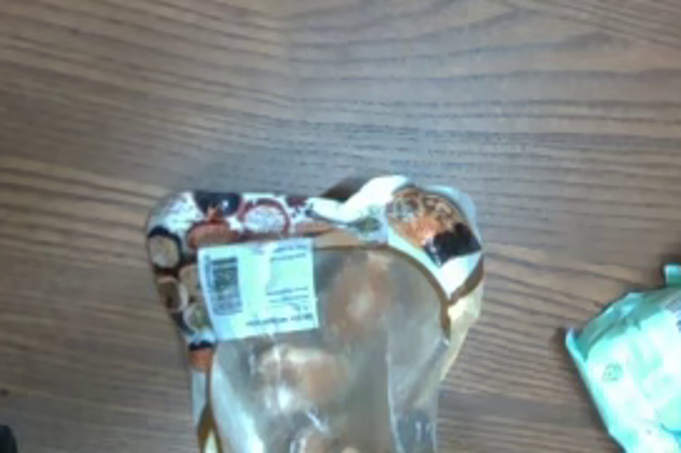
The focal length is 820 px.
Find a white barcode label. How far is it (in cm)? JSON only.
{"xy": [256, 276], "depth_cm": 34.1}
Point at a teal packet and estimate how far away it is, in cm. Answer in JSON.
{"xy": [679, 406], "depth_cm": 38.9}
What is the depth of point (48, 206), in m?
0.350
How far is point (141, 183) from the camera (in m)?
0.361
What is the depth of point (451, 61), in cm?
40.2
